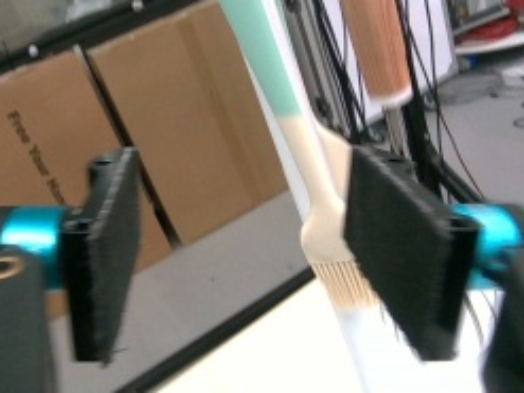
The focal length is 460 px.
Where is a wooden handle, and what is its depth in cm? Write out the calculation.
Pixel: (387, 83)
Opposite edges: (342, 12), (393, 0)
Span in pixels = √((393 − 342)² + (12 − 0)²) = 52 px
True span ≈ 1.9 cm
Distance = focal length × true span ÷ span in pixels = 460 × 1.9 ÷ 52 = 16.8 cm
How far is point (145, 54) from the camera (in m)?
1.77
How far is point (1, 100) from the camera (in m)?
1.63
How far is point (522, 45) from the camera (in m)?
2.50
